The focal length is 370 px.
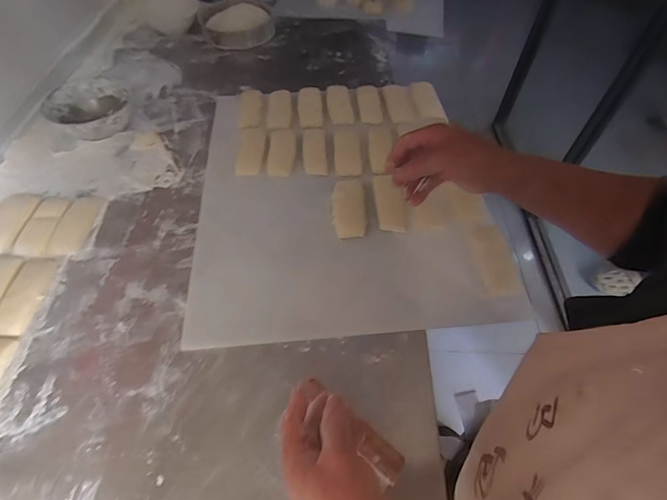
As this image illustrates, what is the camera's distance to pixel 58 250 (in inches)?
23.49

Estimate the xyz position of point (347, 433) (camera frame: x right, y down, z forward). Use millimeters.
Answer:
(11, 151, 307)

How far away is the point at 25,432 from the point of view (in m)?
0.448

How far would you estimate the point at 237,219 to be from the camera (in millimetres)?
621

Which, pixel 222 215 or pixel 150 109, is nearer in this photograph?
pixel 222 215

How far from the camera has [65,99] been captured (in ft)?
2.501

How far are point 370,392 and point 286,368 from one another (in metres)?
0.114

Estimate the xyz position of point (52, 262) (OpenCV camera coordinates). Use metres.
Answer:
(-0.441, 0.020, 0.584)

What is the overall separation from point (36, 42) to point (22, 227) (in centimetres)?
42.7

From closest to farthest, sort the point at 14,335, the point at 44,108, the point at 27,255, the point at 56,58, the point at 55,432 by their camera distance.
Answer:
the point at 55,432 < the point at 14,335 < the point at 27,255 < the point at 44,108 < the point at 56,58

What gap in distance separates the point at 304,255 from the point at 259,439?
0.267 metres

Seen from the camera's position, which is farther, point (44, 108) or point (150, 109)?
point (150, 109)

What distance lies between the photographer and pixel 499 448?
332 millimetres

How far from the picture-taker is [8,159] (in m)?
0.700

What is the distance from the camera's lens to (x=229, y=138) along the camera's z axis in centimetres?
73.5

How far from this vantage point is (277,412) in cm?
46.3

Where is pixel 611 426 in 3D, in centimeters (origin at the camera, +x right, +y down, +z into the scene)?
(17.1, 10.8, 22.9)

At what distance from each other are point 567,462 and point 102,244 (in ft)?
2.177

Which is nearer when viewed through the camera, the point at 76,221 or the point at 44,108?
the point at 76,221

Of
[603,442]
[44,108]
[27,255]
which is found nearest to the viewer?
[603,442]

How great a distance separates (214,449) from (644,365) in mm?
427

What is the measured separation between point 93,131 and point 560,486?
859 mm

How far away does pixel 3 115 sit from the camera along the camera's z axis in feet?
2.293
